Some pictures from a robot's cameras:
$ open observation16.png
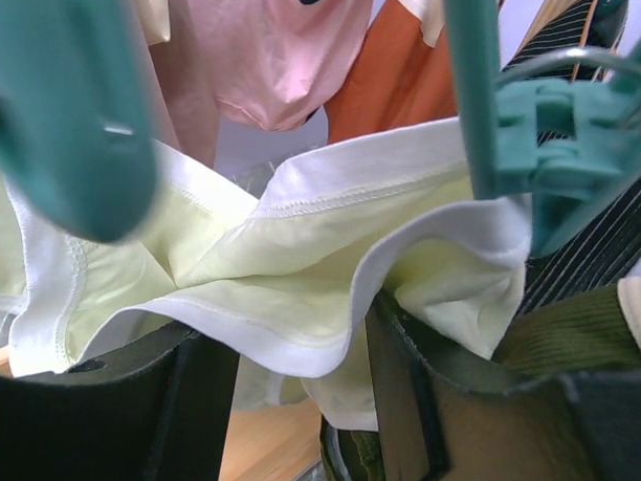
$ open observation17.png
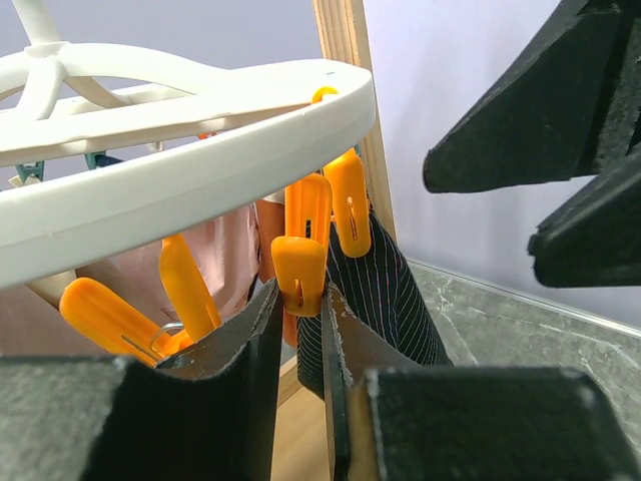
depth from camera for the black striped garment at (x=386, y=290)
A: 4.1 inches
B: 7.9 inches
B
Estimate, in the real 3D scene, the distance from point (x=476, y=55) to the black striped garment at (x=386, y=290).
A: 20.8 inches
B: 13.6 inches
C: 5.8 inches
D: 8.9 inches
A
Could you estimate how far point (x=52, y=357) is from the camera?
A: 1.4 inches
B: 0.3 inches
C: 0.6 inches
A
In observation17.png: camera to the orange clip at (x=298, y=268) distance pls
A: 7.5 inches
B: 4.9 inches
B
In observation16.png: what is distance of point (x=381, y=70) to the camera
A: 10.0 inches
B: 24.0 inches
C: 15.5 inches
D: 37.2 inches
C
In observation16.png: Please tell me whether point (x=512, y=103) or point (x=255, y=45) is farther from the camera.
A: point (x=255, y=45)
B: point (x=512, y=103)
A
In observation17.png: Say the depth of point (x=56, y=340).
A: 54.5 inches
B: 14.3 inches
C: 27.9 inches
B
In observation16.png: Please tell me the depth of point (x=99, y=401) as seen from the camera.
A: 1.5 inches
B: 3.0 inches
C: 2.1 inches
C
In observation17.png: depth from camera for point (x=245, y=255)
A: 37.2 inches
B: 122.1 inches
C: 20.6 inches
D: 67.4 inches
C
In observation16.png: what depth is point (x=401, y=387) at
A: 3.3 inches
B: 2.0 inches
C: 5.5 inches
A
